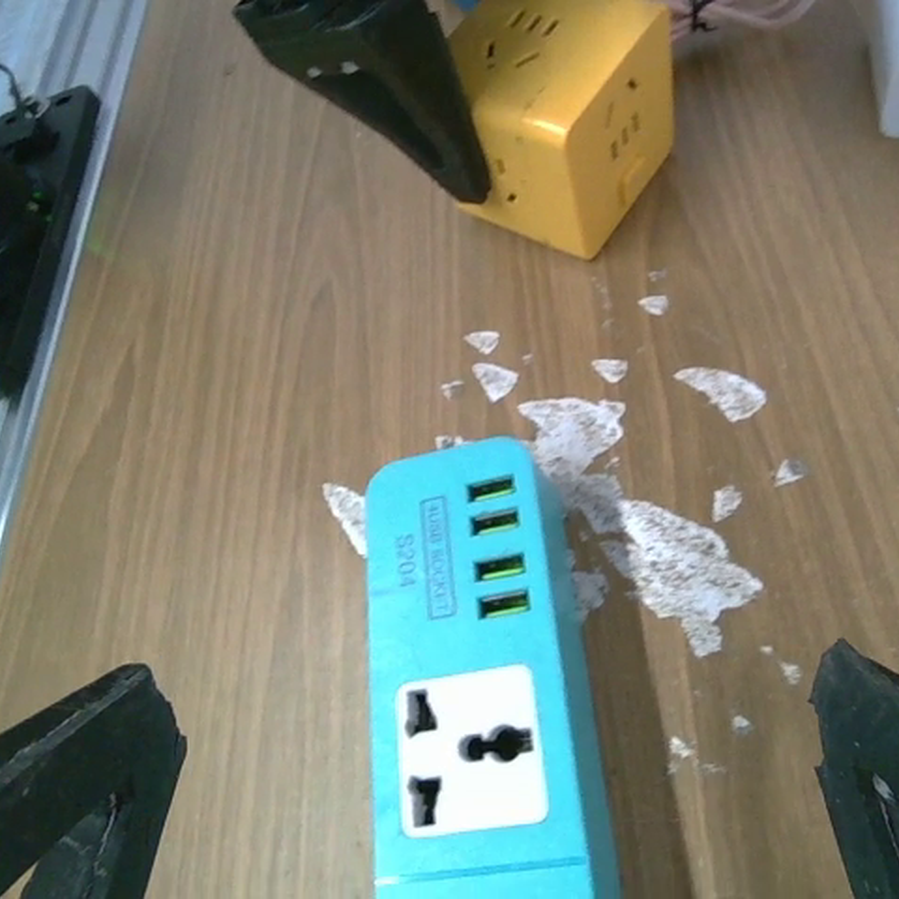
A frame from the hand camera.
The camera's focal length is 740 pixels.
If the photo were flipped upside down, which of the yellow cube @ (568, 103) or the teal strip would end up nearer the top edge?
the teal strip
If you convert top-origin pixel y to y-up coordinates using y' = height - y, which has the larger y', the teal strip or the yellow cube @ (568, 103)?
the yellow cube
